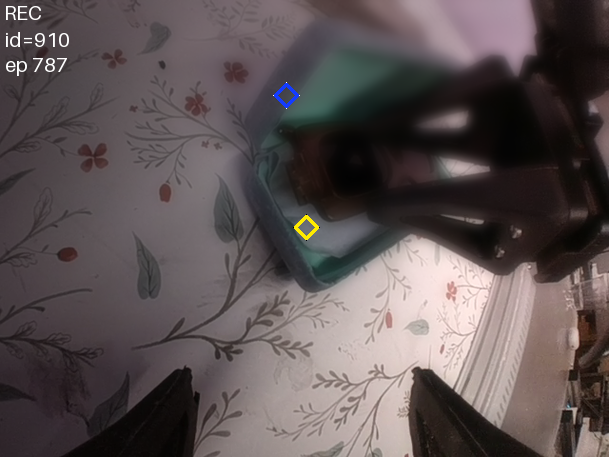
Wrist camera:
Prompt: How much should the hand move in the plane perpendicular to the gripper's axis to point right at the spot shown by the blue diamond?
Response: left: 0.7 cm, up: 8.1 cm

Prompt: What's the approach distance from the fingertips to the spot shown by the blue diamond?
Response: approximately 6.6 cm

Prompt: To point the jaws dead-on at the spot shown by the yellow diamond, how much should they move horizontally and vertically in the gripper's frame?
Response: right: 0.2 cm, up: 2.1 cm

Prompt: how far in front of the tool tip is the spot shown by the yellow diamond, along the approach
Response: approximately 7.4 cm

